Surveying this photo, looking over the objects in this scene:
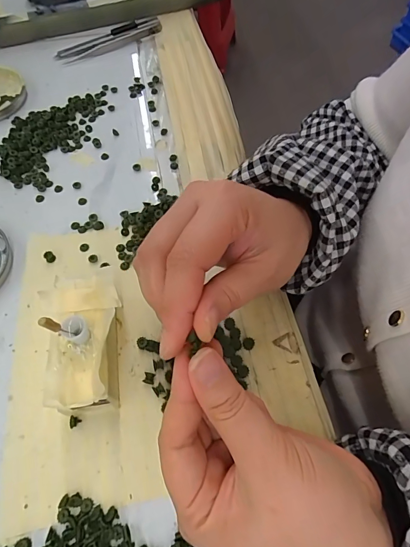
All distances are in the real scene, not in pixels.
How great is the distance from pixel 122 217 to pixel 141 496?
19.8cm

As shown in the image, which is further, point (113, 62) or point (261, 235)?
point (113, 62)

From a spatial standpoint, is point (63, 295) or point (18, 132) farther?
point (18, 132)

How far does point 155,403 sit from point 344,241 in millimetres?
160

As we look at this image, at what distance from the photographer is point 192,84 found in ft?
1.220

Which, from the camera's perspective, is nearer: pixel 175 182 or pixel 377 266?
pixel 377 266

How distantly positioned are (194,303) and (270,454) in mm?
69

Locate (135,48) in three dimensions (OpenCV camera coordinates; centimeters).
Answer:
(-8.3, -26.8, 41.3)

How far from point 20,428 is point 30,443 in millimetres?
12

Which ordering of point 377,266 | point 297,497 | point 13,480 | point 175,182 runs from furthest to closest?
1. point 175,182
2. point 377,266
3. point 13,480
4. point 297,497

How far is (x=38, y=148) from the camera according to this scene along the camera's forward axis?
32.8cm

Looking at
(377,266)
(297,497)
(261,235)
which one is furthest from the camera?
(377,266)

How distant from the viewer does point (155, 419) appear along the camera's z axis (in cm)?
22.6

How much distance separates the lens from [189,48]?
0.406 m

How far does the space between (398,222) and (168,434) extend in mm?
189

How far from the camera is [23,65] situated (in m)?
0.393

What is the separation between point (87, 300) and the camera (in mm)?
229

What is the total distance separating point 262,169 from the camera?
0.226 metres

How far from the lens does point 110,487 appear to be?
0.211 meters

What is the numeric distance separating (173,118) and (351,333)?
259mm

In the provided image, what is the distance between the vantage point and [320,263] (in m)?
0.227

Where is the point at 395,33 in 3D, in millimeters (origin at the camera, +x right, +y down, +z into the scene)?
(882, -1125, 1659)

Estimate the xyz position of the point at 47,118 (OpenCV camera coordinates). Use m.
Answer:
(-0.156, -0.154, 0.344)
